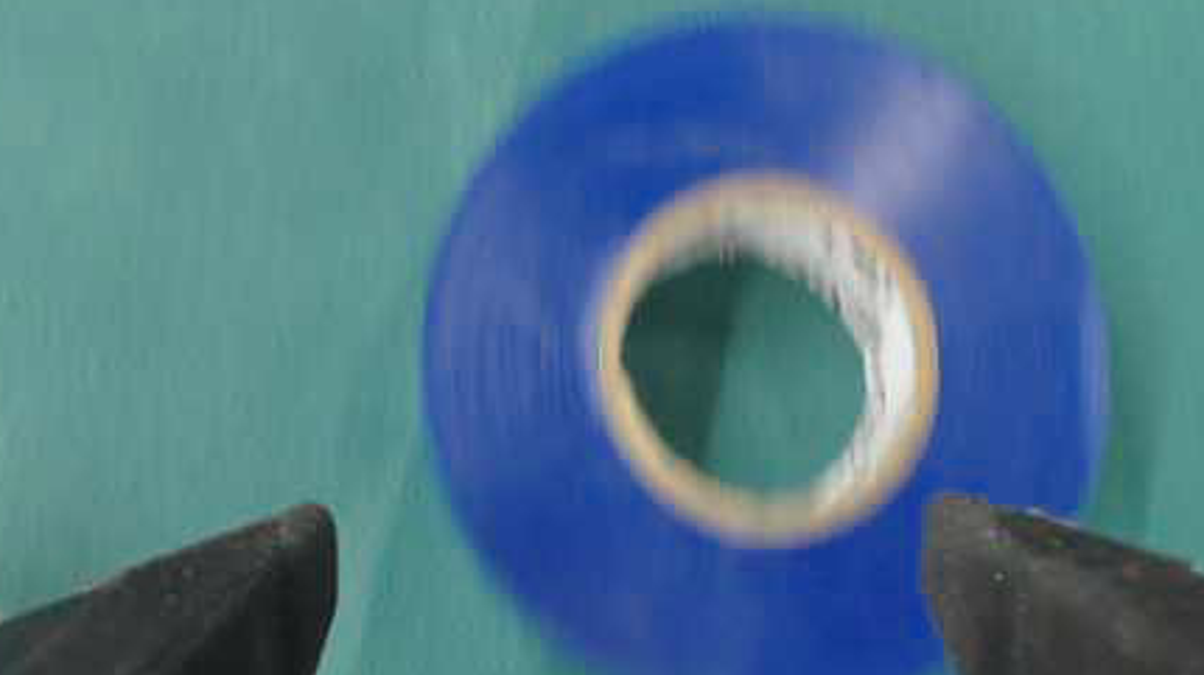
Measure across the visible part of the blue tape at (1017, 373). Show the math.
Physical size ≈ 7.6 cm
Edges: (525, 608), (989, 107)
Apparent size = √((989 - 525)² + (608 - 107)²) = 683 px
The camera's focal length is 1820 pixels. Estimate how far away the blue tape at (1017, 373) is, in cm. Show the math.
Distance = focal length · physical size / apparent size = 1820 · 7.6 / 683 = 20.3 cm
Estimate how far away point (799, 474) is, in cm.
21.4
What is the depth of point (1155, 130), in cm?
22.3
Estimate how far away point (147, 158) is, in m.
0.21
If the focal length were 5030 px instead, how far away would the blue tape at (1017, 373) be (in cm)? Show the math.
Distance = focal length · physical size / apparent size = 5030 · 7.6 / 683 = 56.0 cm
